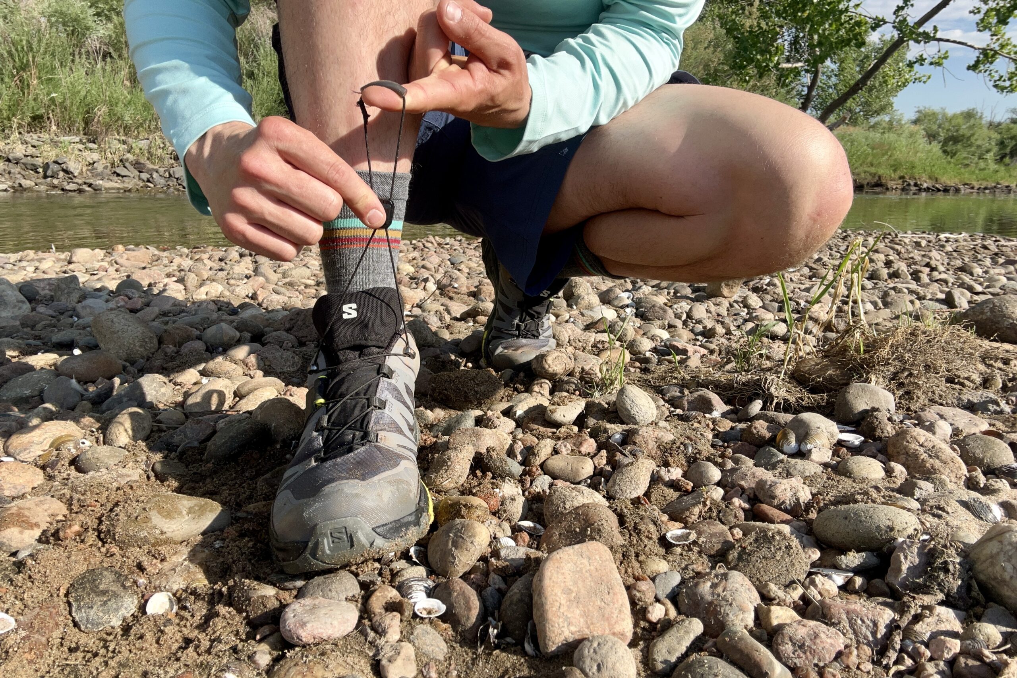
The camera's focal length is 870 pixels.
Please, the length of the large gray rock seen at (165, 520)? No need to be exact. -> 9 centimeters.
